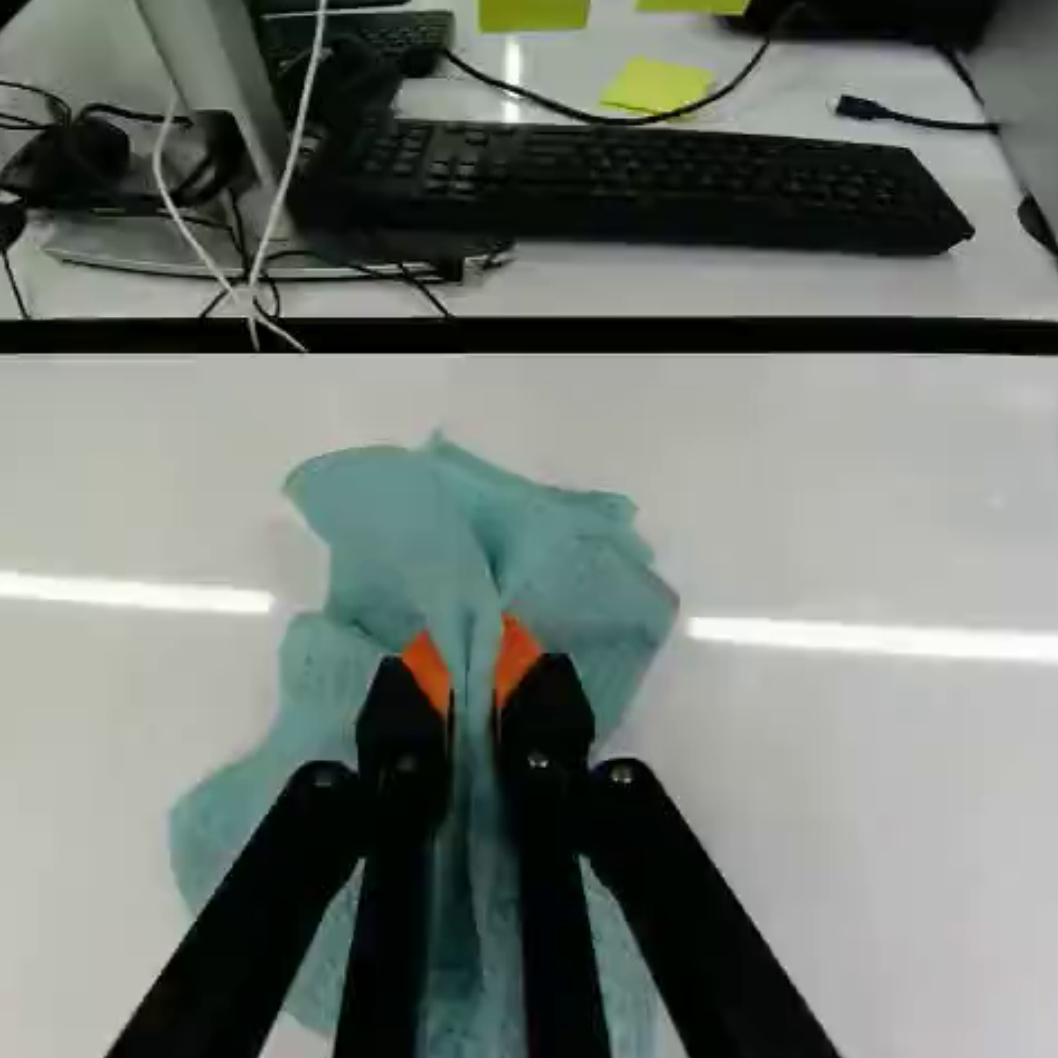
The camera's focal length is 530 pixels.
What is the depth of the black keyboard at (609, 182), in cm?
35.5
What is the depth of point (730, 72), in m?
0.47
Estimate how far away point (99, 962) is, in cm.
19.6
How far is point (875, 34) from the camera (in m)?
0.49
